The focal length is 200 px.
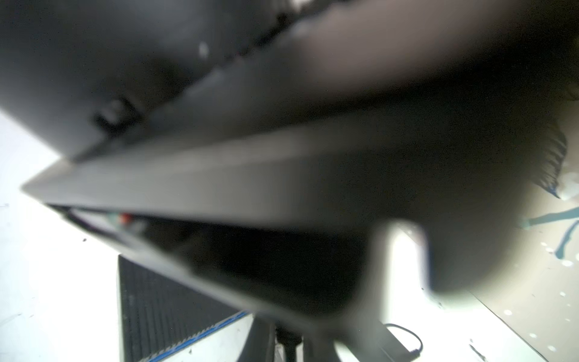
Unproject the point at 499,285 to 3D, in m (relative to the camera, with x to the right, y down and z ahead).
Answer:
(0.429, 0.205, 0.412)

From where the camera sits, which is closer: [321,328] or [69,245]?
[321,328]

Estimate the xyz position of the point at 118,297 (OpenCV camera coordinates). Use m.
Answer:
(-0.123, 0.081, 0.147)

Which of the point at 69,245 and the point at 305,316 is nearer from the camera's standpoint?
the point at 305,316

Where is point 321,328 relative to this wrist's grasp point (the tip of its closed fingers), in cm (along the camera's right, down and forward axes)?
(0.6, -2.9, -6.4)

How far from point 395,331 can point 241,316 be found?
19.4 centimetres

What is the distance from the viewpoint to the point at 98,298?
0.14 m

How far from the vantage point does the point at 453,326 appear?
11.87 inches

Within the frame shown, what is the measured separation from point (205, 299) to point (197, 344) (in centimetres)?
3.2

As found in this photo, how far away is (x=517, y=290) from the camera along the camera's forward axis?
399mm

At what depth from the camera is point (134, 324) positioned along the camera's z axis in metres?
0.12

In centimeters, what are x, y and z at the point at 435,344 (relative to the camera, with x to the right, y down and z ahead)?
(19.1, 20.2, 26.3)

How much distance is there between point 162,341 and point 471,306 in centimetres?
48.6

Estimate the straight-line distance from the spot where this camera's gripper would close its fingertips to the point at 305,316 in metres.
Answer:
0.07

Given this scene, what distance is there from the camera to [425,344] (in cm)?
25.5

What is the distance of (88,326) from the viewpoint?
5.16 inches

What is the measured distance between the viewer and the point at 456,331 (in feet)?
0.98

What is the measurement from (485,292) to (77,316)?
63.9 centimetres

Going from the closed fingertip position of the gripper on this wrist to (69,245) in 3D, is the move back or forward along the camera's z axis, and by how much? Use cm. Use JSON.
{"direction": "forward", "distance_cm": 6.1}

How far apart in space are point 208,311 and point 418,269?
372 mm

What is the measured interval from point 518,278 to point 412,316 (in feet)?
0.99

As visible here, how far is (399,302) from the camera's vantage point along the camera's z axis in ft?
0.93

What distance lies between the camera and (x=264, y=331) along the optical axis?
0.214ft
